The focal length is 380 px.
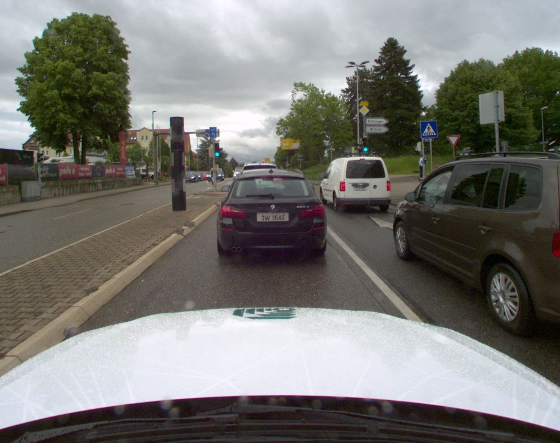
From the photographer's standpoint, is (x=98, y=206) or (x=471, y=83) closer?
(x=98, y=206)

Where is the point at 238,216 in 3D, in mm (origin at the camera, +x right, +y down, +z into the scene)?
(-640, -92, 5790)

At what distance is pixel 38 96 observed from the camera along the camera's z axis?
31.6m

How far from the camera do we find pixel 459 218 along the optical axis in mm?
4441

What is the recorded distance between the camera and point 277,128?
56688 millimetres

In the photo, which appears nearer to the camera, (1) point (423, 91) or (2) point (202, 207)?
(2) point (202, 207)

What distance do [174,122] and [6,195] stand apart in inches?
475

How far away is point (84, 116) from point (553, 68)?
236ft

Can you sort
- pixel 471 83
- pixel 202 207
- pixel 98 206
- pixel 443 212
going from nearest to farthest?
pixel 443 212 → pixel 202 207 → pixel 98 206 → pixel 471 83

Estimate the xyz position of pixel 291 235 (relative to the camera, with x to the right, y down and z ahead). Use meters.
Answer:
(0.15, 0.18, 5.76)

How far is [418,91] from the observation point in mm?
56854

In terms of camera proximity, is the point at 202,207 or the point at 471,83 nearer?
the point at 202,207

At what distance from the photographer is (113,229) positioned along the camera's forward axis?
8.74m

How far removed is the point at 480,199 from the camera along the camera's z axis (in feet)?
13.5

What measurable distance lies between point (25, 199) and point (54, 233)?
42.0 feet

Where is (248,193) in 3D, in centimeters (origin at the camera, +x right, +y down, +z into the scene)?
(-54, -47, 634)

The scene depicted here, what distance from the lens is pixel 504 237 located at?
369 centimetres

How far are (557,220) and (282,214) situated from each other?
3.49m

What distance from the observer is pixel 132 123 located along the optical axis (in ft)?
134

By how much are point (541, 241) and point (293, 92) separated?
177 ft

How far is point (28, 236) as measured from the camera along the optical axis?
9.36 meters

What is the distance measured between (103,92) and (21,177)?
64.4 feet

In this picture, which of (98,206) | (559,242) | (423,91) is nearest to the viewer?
(559,242)
